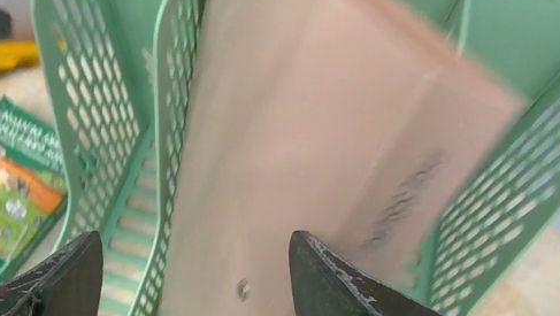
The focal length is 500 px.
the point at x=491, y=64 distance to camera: 35.4cm
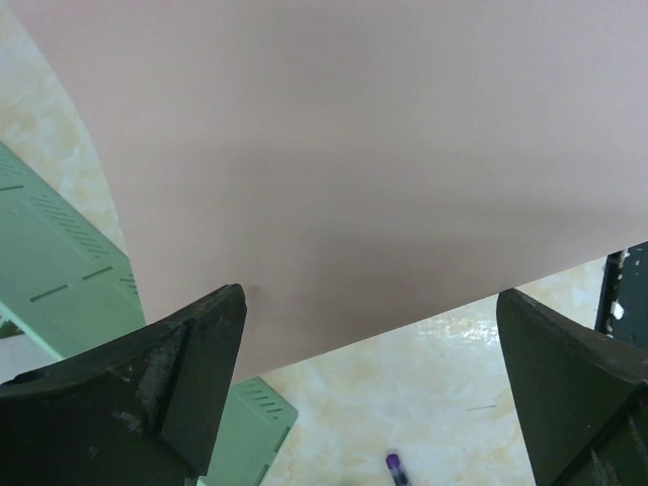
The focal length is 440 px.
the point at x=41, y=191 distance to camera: 31.6cm
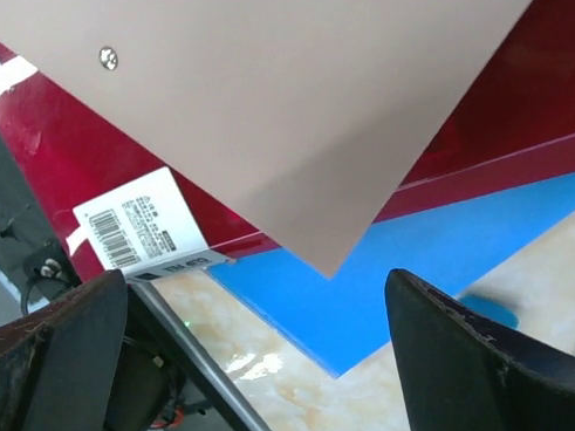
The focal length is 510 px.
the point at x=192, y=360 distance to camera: 33.7cm
